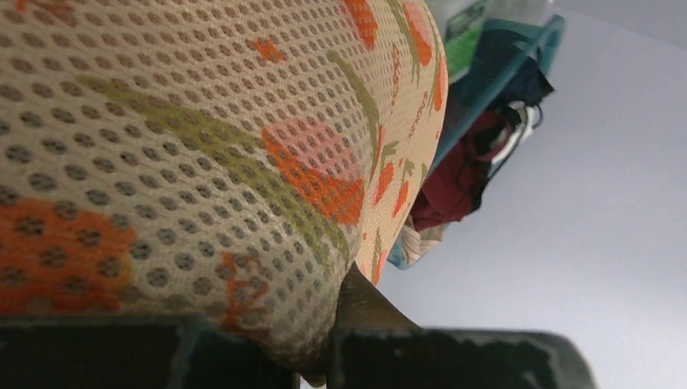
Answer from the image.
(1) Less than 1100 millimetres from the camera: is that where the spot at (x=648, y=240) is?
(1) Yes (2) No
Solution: (1)
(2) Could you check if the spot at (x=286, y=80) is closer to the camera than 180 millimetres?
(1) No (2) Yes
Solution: (2)
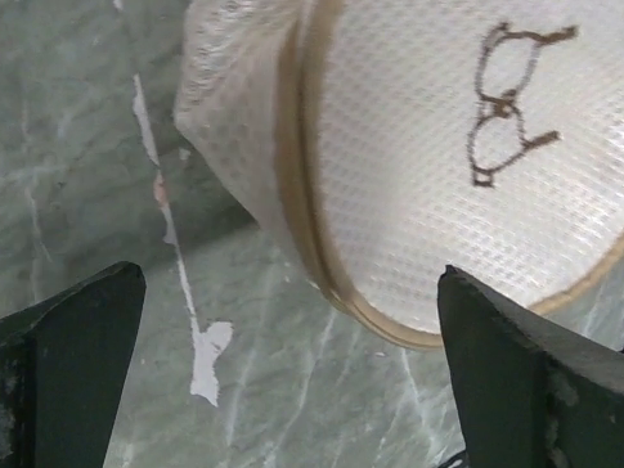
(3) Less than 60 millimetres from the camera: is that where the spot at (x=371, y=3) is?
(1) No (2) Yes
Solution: (1)
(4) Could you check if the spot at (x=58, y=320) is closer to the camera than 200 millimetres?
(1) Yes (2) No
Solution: (1)
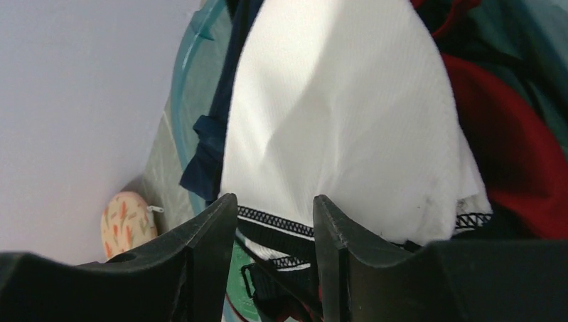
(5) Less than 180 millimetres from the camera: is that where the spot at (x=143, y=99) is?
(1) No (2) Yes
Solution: (1)
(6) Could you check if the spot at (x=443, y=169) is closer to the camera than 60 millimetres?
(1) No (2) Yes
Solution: (1)
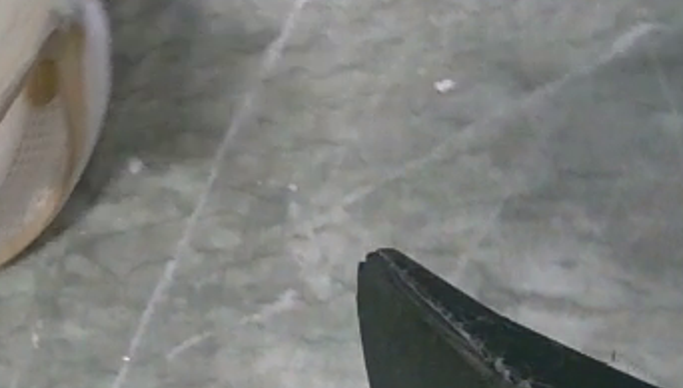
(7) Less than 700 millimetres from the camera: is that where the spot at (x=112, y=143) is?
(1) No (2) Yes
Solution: (2)
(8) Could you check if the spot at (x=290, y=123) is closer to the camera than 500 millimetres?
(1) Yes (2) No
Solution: (1)
